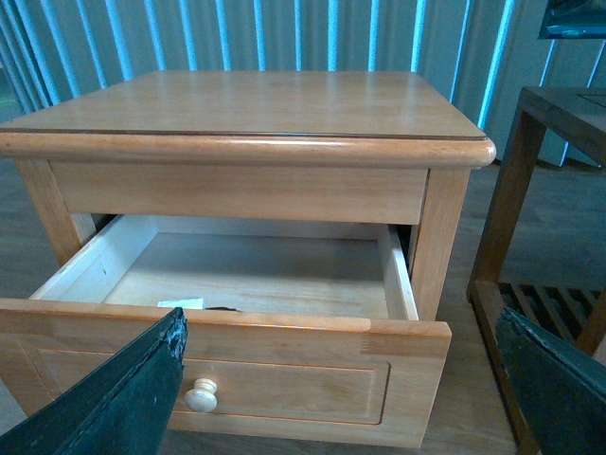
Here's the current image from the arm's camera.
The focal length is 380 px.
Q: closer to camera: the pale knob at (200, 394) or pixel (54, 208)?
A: The pale knob at (200, 394) is in front.
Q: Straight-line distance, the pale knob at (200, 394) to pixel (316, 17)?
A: 58.4 inches
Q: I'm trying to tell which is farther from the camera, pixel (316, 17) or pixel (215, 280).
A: Pixel (316, 17) is more distant.
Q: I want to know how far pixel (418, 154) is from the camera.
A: Close to 12.9 inches.
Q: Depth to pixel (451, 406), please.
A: 25.5 inches.
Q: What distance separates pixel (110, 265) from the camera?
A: 17.9 inches, roughly.
